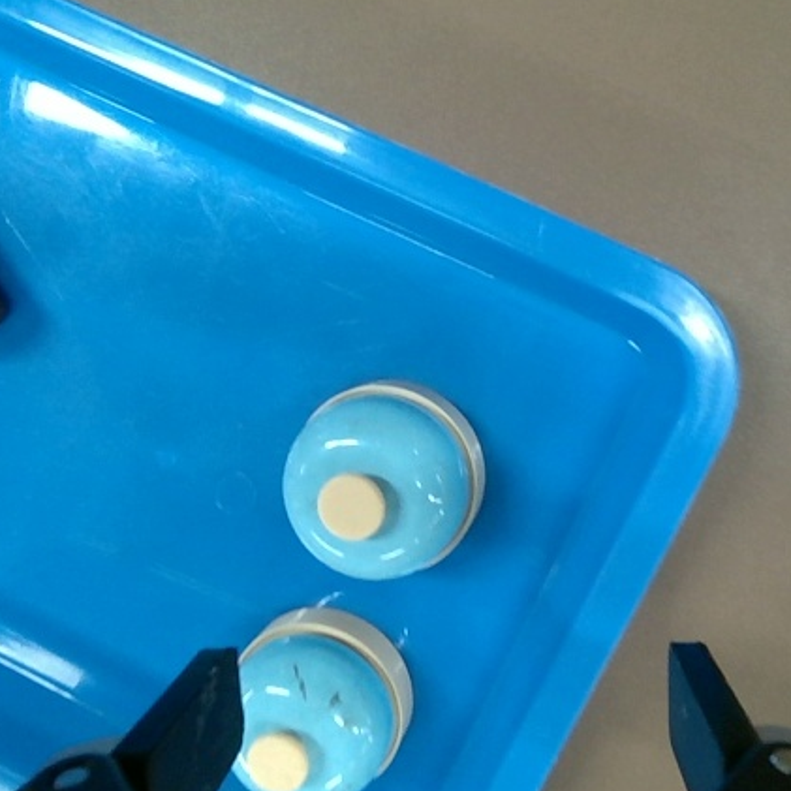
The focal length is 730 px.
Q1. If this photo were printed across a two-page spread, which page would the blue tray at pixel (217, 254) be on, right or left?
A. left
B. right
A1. A

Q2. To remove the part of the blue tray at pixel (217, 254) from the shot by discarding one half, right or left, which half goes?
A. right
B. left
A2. B

